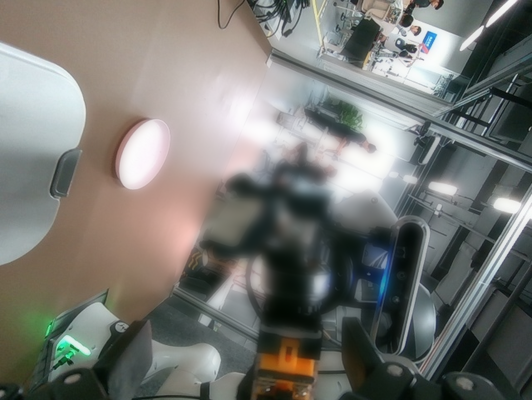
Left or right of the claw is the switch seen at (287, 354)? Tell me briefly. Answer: Right, as far as I can tell.
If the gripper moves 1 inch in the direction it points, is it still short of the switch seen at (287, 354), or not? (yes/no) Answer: Yes
